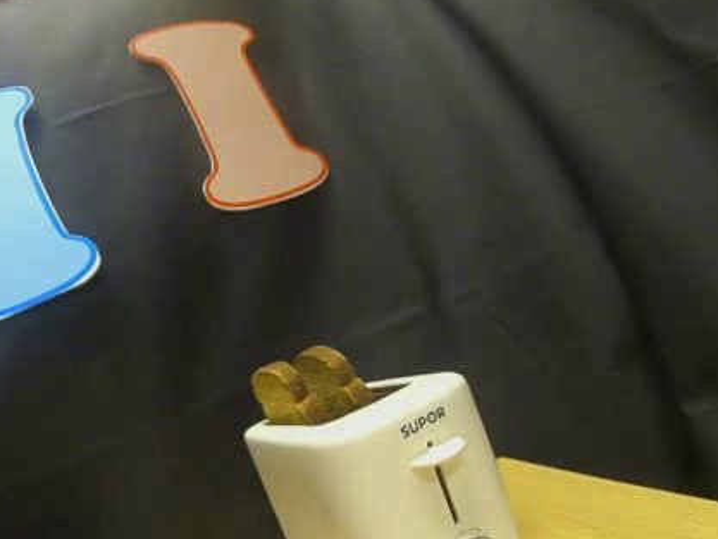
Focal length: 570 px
**Find the depth of the spot at pixel (548, 202).**
The camera is 66.0 cm from the spot at pixel (548, 202).

**Work out whether the spot at pixel (217, 405) or the spot at pixel (364, 531) is the more distant one.**
The spot at pixel (217, 405) is the farther one.

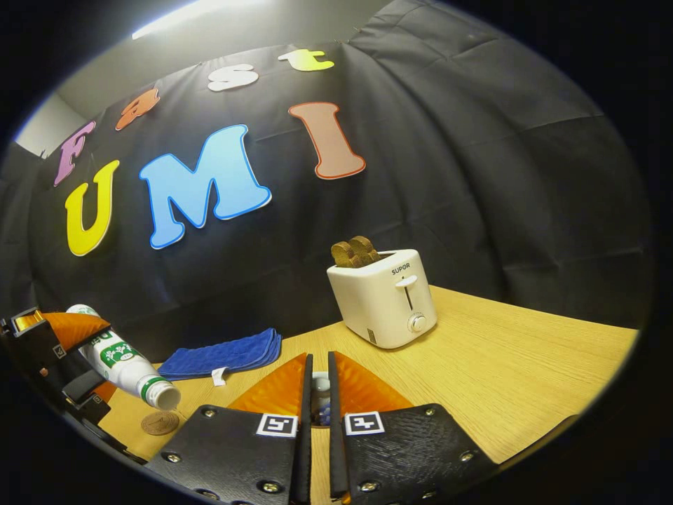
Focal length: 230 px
**Find the depth of the spot at pixel (182, 189).**
The camera is 46.3 cm from the spot at pixel (182, 189).

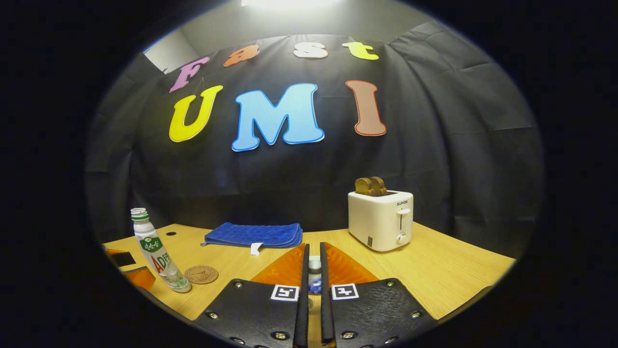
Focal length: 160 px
**Find the depth of the spot at pixel (231, 254).**
The camera is 34.2 cm from the spot at pixel (231, 254).

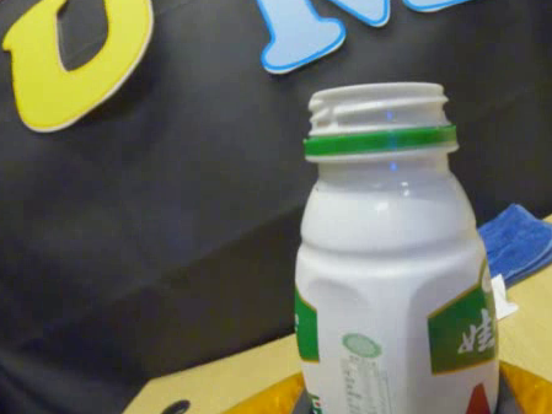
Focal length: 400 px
**Find the depth of the spot at pixel (106, 259).**
The camera is 60.7 cm from the spot at pixel (106, 259).

